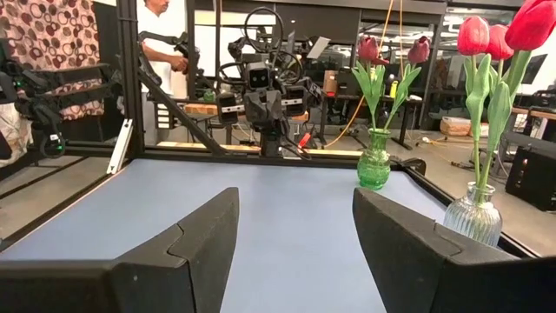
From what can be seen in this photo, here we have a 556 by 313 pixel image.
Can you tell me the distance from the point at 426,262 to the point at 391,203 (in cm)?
2.5

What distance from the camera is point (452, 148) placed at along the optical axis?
14.801 feet

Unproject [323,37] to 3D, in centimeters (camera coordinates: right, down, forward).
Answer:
(74.5, -181.6, 443.3)

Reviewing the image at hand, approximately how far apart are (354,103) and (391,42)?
3.933ft

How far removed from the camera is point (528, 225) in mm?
2249

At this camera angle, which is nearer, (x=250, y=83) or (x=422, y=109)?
(x=250, y=83)

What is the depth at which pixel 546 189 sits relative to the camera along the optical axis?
2.509 metres

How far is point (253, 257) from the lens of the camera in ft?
1.279

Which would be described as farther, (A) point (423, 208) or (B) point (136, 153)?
(B) point (136, 153)

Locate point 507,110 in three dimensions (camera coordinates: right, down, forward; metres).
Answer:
(0.235, -0.043, 0.284)

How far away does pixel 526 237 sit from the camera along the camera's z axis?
207.4 cm

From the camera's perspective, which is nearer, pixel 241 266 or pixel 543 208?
pixel 241 266

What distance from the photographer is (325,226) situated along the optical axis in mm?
480

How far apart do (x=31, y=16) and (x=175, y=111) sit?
308.1cm

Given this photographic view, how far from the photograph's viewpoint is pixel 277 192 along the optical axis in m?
0.602

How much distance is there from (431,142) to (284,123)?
4.752 m

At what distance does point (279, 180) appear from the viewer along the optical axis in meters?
0.669
